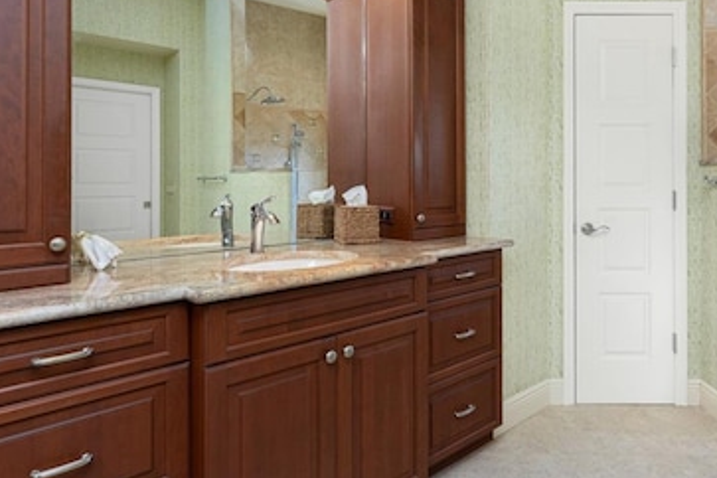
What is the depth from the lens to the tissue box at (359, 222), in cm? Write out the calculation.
Opposite edges: (333, 224), (380, 224)
True span parallel to the image plane ~ 21.0 cm
Apparent span = 380 - 333 = 47 px
Focal length ~ 540 px
Depth = focal length * true span / apparent span = 540 * 21.0 / 47 = 241.3 cm
